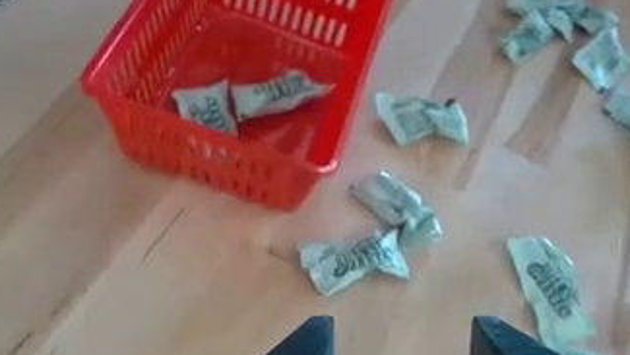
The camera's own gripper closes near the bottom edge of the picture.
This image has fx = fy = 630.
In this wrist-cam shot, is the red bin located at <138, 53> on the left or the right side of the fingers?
Left, judging by the image.
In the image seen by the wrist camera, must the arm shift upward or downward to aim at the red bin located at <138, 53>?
Should be up.
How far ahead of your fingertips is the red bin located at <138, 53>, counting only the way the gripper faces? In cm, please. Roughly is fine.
22 centimeters in the pointing direction.
